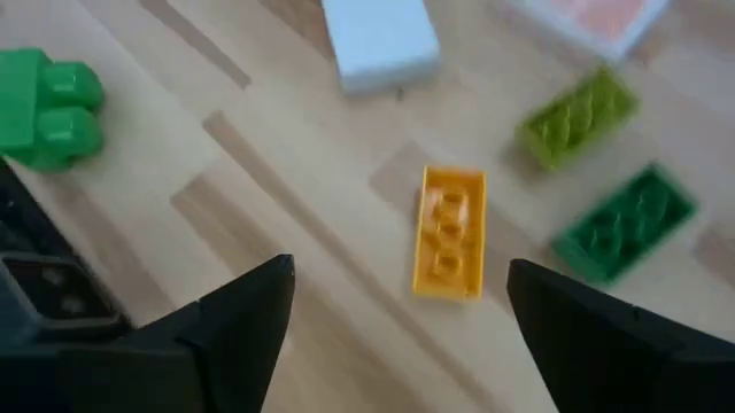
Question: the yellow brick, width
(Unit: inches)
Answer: 1.3 in

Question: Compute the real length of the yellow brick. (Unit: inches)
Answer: 2.5 in

